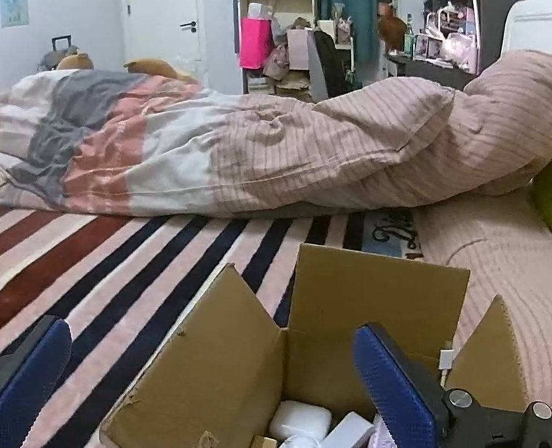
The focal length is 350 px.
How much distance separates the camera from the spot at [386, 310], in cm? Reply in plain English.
The distance between the lens and the spot at [386, 310] is 23.1cm.
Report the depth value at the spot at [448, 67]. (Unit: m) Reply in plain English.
Along the camera's viewing axis, the spot at [448, 67] is 1.169m out.
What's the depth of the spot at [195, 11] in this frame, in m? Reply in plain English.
The spot at [195, 11] has a depth from the camera of 2.647m.
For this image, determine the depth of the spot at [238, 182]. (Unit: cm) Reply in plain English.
In this image, the depth of the spot at [238, 182] is roughly 55.5cm.
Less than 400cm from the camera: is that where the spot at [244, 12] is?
yes
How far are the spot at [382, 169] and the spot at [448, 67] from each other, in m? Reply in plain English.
Measured in 3D, the distance from the spot at [382, 169] to the spot at [448, 67] is 0.993m.
